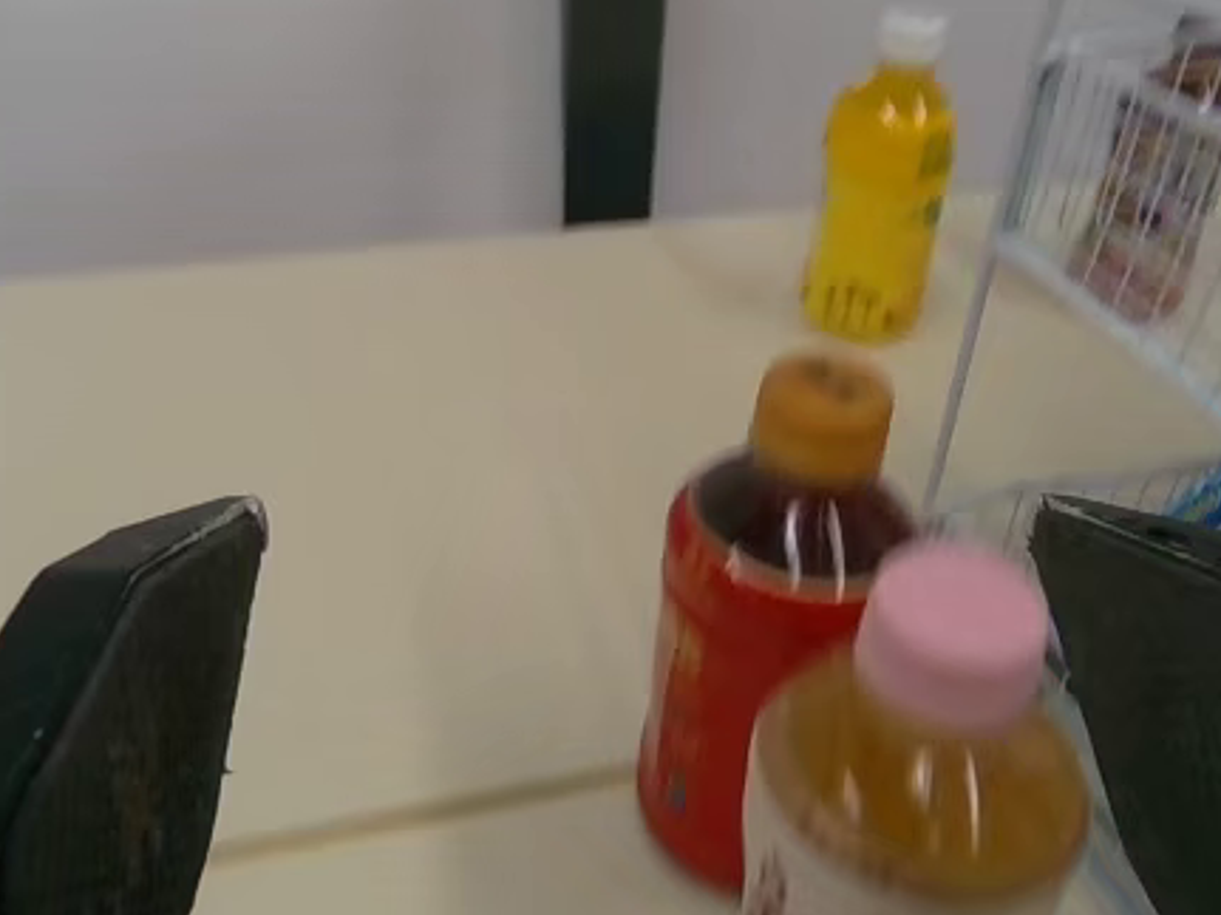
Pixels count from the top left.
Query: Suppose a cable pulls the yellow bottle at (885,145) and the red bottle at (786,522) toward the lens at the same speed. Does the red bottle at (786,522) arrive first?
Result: yes
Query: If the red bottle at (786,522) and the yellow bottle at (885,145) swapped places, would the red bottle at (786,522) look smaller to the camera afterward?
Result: yes
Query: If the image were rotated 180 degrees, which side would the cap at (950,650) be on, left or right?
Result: left
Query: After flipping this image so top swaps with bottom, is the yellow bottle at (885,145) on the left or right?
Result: right
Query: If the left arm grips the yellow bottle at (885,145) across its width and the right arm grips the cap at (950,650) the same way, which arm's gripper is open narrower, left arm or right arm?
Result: right arm
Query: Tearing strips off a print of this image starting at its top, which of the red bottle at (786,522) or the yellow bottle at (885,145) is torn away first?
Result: the yellow bottle
